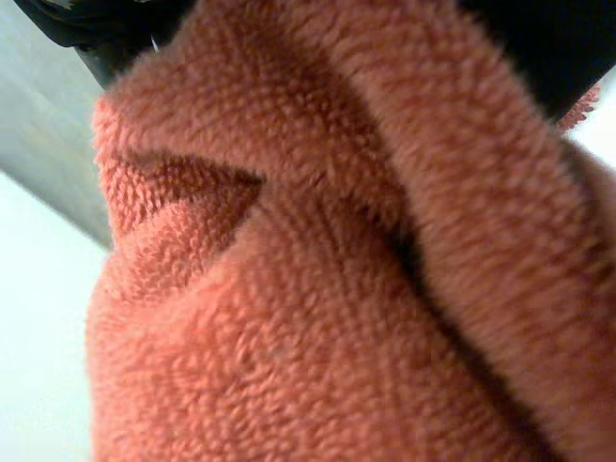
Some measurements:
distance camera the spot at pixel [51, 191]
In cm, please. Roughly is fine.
47 cm

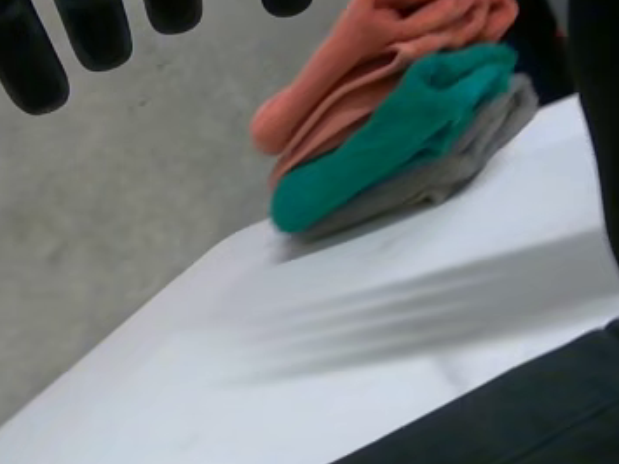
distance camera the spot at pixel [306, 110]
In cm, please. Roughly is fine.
58 cm

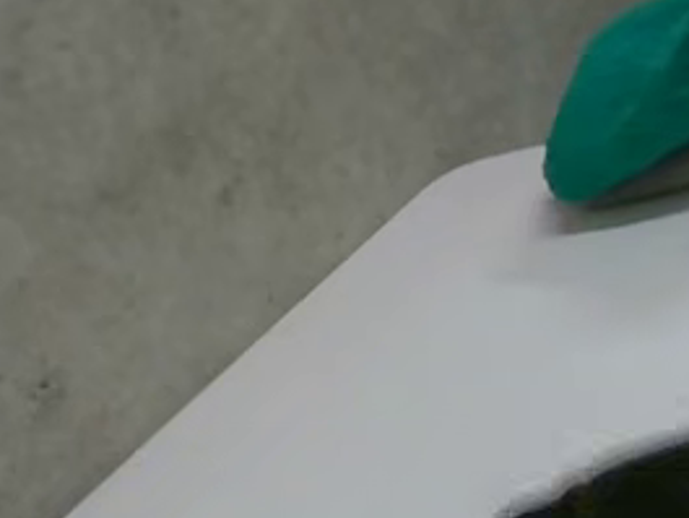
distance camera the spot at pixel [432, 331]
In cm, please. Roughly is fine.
65 cm

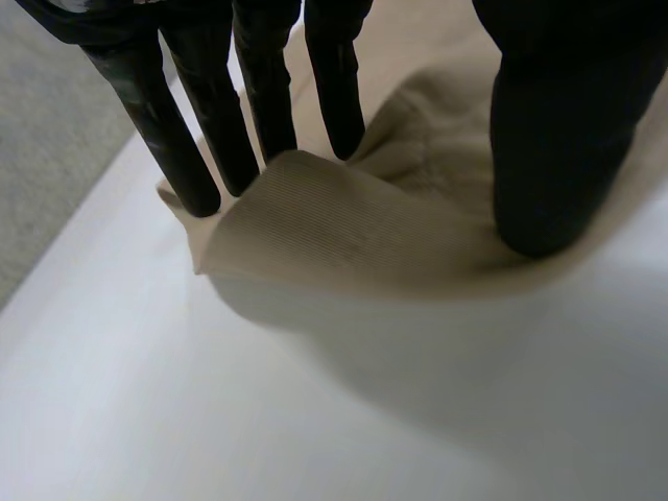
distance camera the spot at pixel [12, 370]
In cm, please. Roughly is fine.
36 cm

